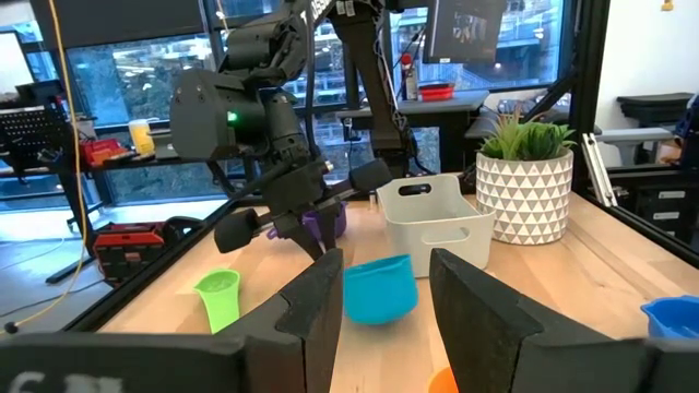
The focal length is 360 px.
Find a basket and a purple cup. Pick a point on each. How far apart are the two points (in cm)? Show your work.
Basket: pixel (421, 201), depth ≈ 61.8 cm
Purple cup: pixel (314, 223), depth ≈ 38.8 cm
Difference in the image plane ≈ 16.3 cm
Depth difference = 61.8 - 38.8 = 23.0 cm
Total distance = √(difference in the image plane² + depth difference²) = √(16.3² + 23.0²) = 28.2 cm
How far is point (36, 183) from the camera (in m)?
3.479
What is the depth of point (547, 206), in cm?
48.8
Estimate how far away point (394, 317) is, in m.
0.329
